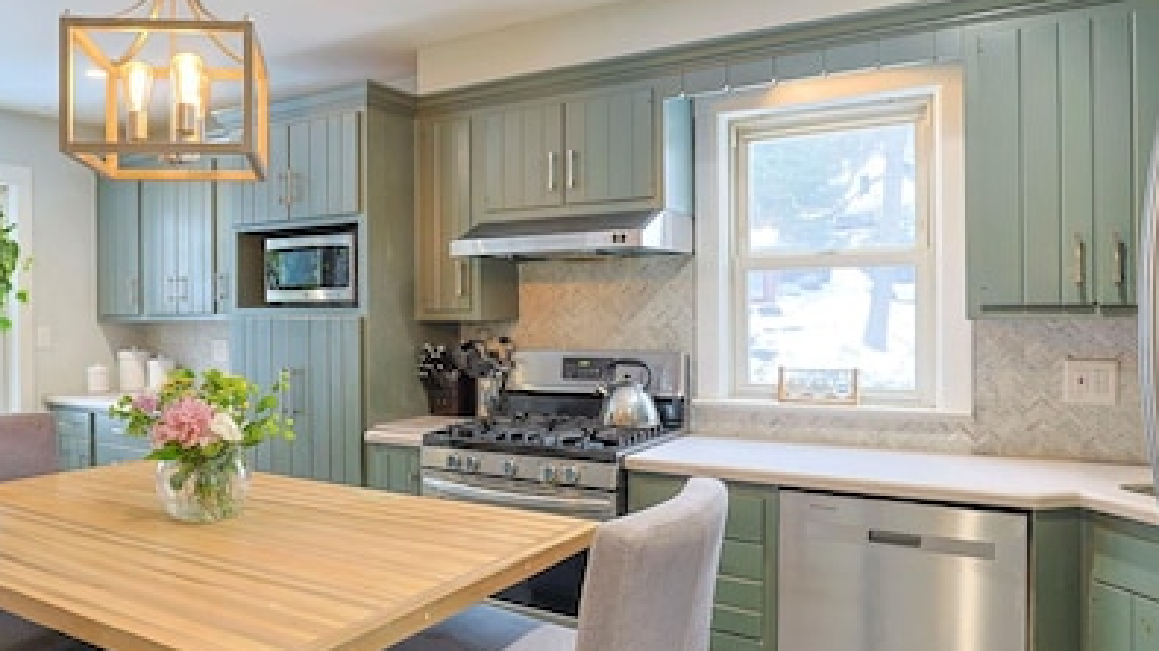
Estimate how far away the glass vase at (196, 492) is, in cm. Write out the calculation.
Opposite edges: (156, 488), (249, 488)
Physical size ≈ 22.0 cm
Apparent size = 249 - 156 = 93 px
Focal length ≈ 850 px
Distance = focal length · physical size / apparent size = 850 · 22.0 / 93 = 201.1 cm
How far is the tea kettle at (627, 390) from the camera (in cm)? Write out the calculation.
Opposite edges: (629, 358), (629, 431)
Physical size ≈ 28.1 cm
Apparent size = 431 - 358 = 73 px
Distance = focal length · physical size / apparent size = 850 · 28.1 / 73 = 327.2 cm
